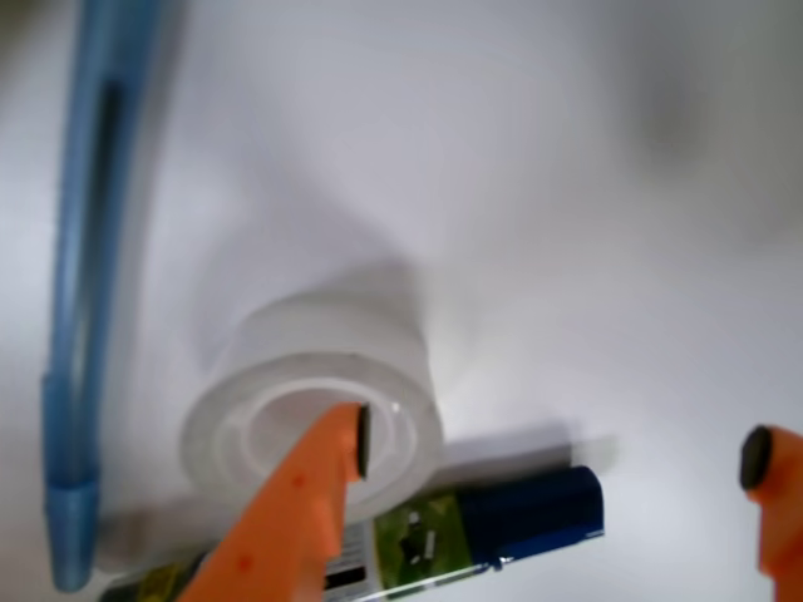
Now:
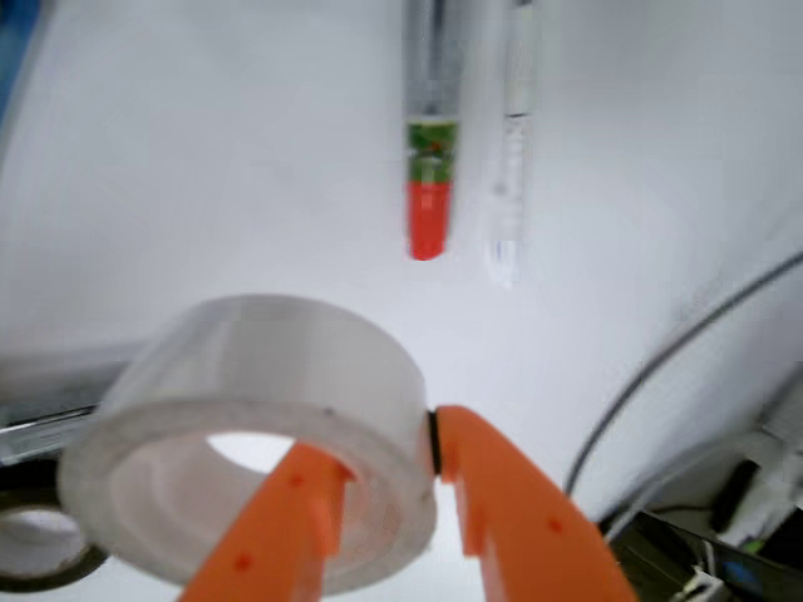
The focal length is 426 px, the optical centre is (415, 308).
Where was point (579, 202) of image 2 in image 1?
out of view
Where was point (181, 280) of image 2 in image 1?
[454, 365]
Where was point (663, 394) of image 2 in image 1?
out of view
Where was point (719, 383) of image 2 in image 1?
out of view
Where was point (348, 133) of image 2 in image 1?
out of view
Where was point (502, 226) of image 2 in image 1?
out of view
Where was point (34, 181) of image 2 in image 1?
[212, 220]
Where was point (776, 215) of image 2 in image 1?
out of view
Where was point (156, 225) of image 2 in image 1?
[423, 278]
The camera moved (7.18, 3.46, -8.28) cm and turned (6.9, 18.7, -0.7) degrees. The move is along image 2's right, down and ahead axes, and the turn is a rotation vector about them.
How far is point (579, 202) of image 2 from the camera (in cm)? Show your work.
Same point in image 1: out of view, so can't triangulate
Depth by eye ≈ 23.7 cm
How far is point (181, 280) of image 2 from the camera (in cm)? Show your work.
Same point in image 1: (454, 365)
Lens distortion: small
Corrected for the turn = (454, 365) rotated by (-6.9, -18.7, 0.7) degrees = (311, 421)
Shift in y = 421 − 280 = 141 px
Pixels from centre = 421 − 308 = 113 px
Depth = (focal length × move down − pixels from centre × move ahead) ÷ shift = (426 × 3.46 − 113 × (-8.28)) ÷ 141 = (1473.96 − (-935.64)) ÷ 141 = 2409.6 ÷ 141 = 17.1 cm
